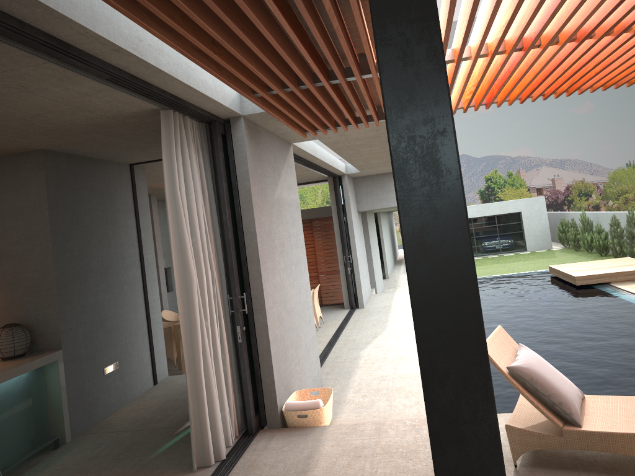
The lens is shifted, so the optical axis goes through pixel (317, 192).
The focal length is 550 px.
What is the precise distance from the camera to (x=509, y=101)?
546cm

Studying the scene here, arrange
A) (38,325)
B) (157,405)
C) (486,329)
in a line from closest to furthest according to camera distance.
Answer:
(38,325), (157,405), (486,329)

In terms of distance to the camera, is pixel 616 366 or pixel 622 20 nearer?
pixel 622 20

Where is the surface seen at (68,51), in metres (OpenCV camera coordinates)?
(-1.33, -0.75, 2.93)

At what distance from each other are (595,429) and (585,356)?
3.97 m

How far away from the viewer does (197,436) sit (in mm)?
4423

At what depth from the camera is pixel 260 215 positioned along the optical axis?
5419 mm

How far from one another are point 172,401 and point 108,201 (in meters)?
2.50

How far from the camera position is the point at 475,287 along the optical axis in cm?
98

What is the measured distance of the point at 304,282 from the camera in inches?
275

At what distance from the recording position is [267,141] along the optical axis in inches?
241

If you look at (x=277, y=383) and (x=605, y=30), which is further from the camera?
(x=277, y=383)

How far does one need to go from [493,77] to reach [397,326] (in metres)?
7.17

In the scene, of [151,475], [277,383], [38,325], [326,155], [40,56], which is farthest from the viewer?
[326,155]

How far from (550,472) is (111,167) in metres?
5.71

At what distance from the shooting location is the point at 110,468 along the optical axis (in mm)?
4635

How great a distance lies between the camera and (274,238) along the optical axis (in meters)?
5.83

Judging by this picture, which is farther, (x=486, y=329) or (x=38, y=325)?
(x=486, y=329)

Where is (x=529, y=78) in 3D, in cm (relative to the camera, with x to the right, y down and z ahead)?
(174, -93, 450)

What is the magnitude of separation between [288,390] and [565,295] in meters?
8.15

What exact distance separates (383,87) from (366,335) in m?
9.52

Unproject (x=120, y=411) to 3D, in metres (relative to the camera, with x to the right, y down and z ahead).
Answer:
(-2.23, 2.50, 6.22)

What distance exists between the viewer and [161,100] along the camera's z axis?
421 centimetres
